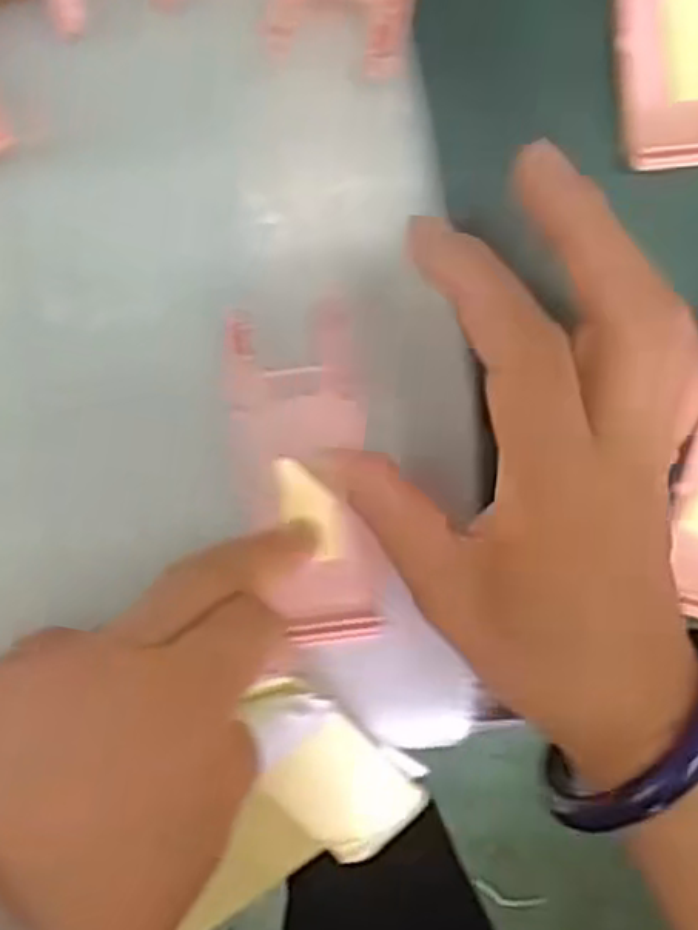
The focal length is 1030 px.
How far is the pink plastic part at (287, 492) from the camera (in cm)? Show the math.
Endpoints: (250, 324), (296, 644)
Physical span ≈ 10.0 cm
Apparent span = √((296 - 250)² + (644 - 324)²) = 323 px
Distance = focal length · physical span / apparent span = 1030 · 10.0 / 323 = 31.9 cm
